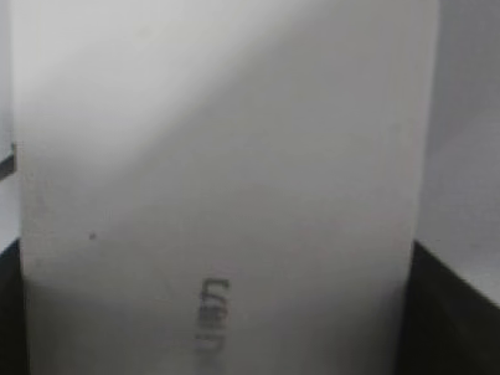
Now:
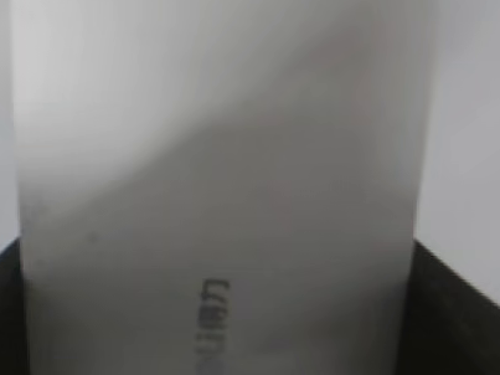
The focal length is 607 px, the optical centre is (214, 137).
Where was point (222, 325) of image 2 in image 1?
moved
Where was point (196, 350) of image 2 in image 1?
moved
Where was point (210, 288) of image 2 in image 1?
moved
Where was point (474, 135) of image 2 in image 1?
out of view
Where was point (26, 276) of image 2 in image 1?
on the gripper
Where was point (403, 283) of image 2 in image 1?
on the gripper
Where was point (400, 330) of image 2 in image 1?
on the gripper
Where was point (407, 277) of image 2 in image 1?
on the gripper
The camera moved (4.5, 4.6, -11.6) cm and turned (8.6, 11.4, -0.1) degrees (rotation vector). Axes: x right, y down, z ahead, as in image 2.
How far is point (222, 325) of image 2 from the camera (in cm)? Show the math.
Match in image 1: it moved, so can't triangulate
Depth ≈ 9.3 cm
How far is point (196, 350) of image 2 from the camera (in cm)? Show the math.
Match in image 1: it moved, so can't triangulate
Depth ≈ 9.4 cm
